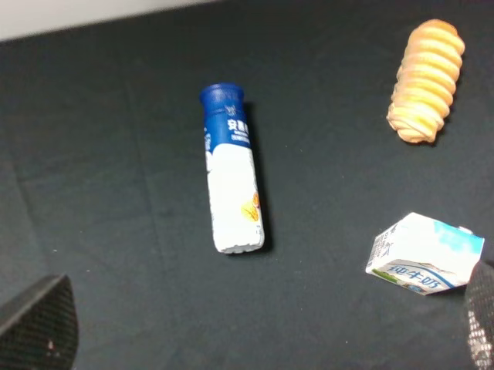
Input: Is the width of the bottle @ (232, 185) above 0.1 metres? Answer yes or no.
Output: No
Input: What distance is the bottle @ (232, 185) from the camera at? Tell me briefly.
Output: I'd estimate 0.467 metres.
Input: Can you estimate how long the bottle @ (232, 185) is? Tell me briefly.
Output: close to 0.179 metres
